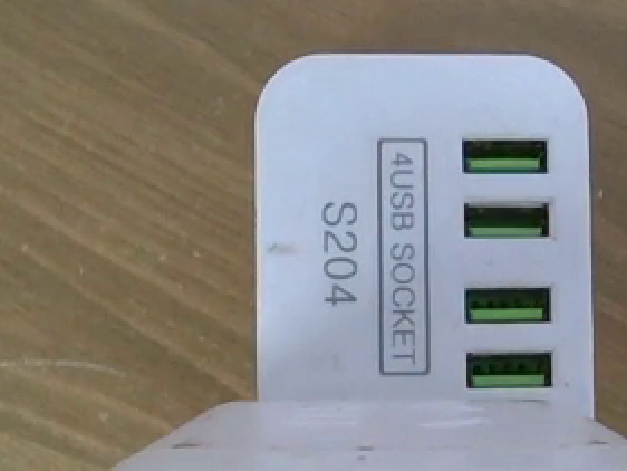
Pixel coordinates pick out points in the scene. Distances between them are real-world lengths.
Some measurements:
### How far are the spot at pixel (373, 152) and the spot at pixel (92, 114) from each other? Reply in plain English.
About 5.8 cm, straight-line.

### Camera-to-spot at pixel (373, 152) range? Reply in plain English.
11.9 cm or so.

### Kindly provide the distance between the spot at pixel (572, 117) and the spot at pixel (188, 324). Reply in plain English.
My estimate is 7.1 cm.

